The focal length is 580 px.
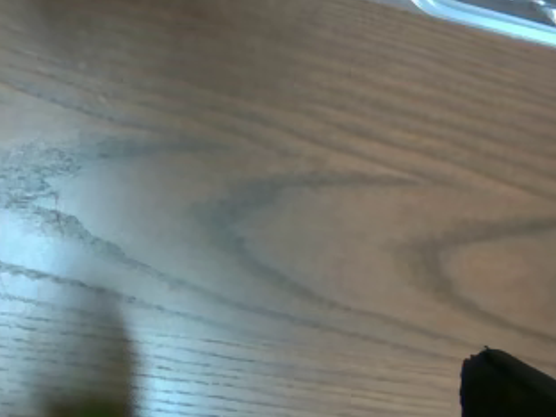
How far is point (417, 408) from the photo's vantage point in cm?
34.6

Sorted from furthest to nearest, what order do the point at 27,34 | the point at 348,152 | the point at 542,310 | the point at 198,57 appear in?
the point at 542,310 → the point at 348,152 → the point at 198,57 → the point at 27,34

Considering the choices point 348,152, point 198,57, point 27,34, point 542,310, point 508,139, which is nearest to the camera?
point 27,34

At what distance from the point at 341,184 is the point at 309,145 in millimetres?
26

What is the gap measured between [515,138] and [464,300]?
8.9 centimetres

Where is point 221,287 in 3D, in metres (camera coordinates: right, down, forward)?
(-0.028, 0.039, 0.287)

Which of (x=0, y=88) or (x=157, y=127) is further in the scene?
(x=157, y=127)

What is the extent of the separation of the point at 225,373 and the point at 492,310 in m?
0.150

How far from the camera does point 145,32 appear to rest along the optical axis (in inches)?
9.39

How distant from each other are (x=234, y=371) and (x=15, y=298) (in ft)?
0.384

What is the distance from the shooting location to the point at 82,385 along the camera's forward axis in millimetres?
282

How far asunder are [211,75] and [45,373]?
0.165 m

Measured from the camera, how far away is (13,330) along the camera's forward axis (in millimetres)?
262

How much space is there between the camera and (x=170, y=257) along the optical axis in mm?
274

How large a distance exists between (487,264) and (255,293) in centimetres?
12.6

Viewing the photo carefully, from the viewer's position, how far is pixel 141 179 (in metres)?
0.258

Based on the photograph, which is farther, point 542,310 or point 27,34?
point 542,310

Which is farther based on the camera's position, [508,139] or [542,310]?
[542,310]

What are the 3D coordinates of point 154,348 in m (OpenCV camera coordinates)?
(-0.062, 0.070, 0.287)

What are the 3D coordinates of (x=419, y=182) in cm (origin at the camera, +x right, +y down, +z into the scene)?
(6.8, -1.3, 30.1)

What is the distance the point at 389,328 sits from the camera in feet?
1.060

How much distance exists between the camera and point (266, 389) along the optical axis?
1.027 feet

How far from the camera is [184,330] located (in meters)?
0.288
